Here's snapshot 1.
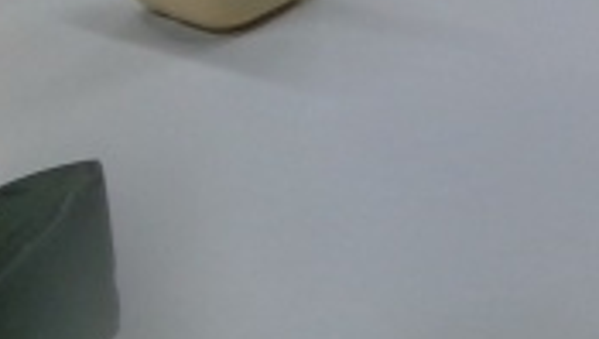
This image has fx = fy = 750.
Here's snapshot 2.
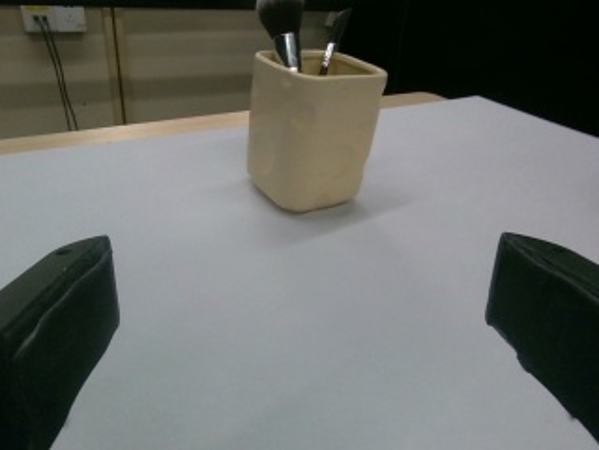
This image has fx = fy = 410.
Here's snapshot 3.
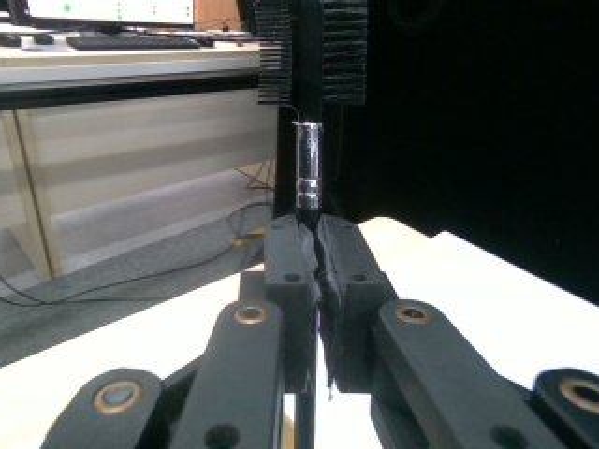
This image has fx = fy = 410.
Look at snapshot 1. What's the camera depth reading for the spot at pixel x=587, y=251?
Estimated at 220 mm.
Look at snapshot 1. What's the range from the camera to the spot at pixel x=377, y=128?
Maybe 291 mm.
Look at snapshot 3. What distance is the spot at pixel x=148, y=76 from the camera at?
Roughly 956 mm from the viewpoint.
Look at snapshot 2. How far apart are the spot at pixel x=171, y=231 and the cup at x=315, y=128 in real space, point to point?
About 126 mm apart.
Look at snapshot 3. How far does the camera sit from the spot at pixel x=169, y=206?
1712 mm or so.
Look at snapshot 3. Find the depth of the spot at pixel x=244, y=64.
Roughly 1230 mm.
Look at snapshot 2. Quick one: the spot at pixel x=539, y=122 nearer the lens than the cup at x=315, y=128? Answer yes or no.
No.
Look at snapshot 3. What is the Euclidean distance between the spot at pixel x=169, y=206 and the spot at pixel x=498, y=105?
Around 1275 mm.
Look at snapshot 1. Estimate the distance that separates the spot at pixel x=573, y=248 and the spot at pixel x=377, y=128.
Around 96 mm.
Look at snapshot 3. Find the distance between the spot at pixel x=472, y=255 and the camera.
It's roughly 544 mm from the lens.
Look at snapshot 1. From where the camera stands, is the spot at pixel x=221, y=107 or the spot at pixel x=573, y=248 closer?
the spot at pixel x=573, y=248
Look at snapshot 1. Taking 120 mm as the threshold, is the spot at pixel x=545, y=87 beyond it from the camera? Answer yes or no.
Yes.
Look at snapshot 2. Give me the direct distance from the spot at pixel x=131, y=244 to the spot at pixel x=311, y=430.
Somewhere around 167 mm.
